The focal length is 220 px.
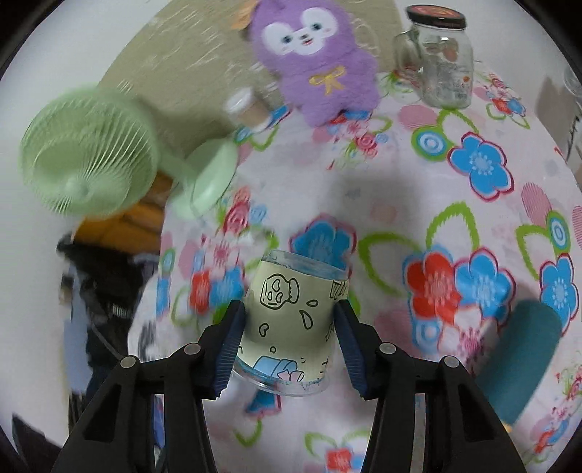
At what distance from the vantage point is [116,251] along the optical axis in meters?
0.740

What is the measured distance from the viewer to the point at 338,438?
0.165 meters

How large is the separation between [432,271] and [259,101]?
34.7 centimetres

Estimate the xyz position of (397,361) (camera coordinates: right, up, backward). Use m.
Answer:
(0.038, -0.040, -0.065)

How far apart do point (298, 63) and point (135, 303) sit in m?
0.940

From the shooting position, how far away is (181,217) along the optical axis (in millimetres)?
381

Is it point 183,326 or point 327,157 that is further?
point 183,326

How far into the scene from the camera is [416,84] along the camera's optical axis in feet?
0.760

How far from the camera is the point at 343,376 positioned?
18.7 centimetres

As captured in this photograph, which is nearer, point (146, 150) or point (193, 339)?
point (146, 150)

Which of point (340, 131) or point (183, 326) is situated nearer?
point (340, 131)

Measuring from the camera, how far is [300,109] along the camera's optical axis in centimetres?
27.6

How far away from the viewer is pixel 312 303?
0.108 metres

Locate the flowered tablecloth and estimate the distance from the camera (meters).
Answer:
(400, 189), 0.213 meters

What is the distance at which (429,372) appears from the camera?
0.062 m

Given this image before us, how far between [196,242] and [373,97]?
1.136ft

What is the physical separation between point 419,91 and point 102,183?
0.445 m

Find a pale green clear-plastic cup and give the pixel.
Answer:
(291, 320)

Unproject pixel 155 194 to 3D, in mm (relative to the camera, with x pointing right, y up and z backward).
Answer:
(-331, 133, -472)
